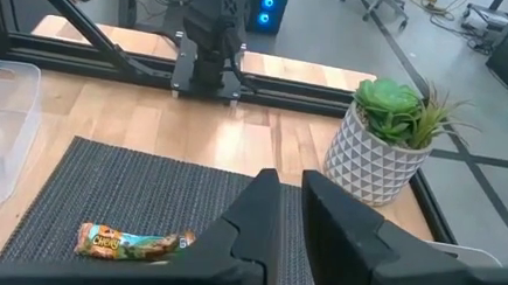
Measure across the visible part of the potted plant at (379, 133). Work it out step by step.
True size: about 12.2 cm
Edge pixels: (346, 116), (425, 158)
Size in the image = sqrt((425 - 346)^2 + (158 - 116)^2) = 89 px
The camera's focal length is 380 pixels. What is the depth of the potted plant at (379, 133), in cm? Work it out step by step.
Distance = focal length * true size / size in the image = 380 * 12.2 / 89 = 52.1 cm
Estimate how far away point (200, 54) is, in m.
0.671
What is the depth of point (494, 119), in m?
2.706
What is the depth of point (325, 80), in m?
0.829
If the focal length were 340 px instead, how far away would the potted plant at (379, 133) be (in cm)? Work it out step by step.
Distance = focal length * true size / size in the image = 340 * 12.2 / 89 = 46.6 cm
